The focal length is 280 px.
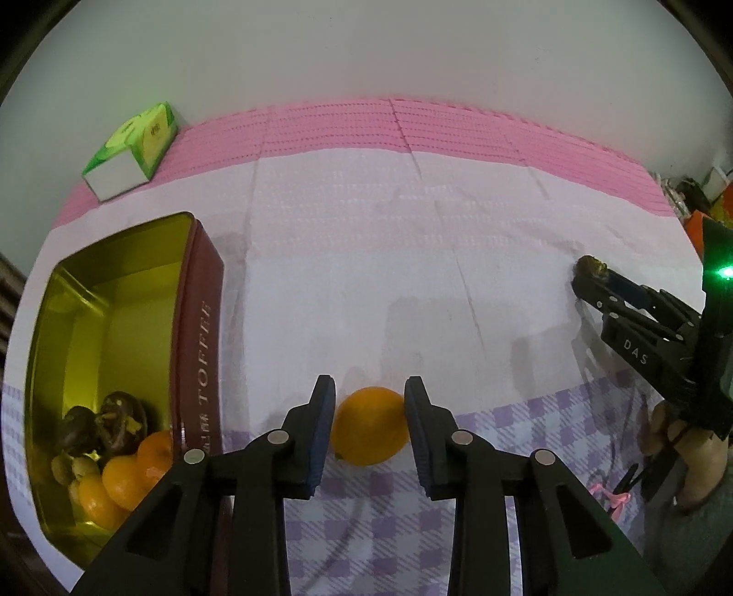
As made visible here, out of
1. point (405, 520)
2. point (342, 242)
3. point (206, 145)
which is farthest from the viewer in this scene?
point (206, 145)

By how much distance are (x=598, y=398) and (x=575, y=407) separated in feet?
0.092

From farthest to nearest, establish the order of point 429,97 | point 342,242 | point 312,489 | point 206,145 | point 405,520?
point 429,97
point 206,145
point 342,242
point 405,520
point 312,489

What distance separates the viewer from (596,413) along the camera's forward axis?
0.144 m

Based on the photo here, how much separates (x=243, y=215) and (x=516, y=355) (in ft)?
0.748

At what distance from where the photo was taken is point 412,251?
19.4 cm

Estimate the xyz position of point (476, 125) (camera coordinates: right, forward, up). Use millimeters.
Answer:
(143, 294, 244)

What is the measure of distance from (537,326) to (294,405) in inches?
6.61

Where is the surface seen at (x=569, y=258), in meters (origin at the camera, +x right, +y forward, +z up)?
(0.180, 0.203, 0.046)

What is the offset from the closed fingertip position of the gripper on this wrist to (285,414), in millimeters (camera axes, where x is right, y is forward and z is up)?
(-45, 11, -22)

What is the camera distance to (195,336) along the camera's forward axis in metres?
0.127

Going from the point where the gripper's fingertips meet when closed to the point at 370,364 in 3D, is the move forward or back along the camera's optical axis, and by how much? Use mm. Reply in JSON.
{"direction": "forward", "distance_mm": 26}

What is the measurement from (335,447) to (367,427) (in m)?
0.024

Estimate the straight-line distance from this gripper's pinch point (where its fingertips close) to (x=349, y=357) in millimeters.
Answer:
30

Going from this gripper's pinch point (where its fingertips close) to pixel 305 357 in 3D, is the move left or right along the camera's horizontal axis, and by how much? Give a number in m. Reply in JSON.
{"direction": "left", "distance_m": 0.035}

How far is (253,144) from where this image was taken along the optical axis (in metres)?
0.256

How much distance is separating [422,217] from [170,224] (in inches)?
7.24

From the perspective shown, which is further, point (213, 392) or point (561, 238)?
point (561, 238)

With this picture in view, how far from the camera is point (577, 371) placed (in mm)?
159

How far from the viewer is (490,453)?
0.068 metres

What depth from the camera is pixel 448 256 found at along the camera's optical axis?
194 millimetres

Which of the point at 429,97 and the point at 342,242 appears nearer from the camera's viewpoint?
the point at 342,242

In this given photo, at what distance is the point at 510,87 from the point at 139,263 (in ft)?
1.653

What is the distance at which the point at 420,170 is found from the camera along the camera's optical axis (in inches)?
9.31

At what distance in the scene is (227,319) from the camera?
0.165 m

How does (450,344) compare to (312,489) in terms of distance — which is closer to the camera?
(312,489)

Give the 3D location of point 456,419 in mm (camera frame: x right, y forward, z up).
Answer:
(50, 145, -61)
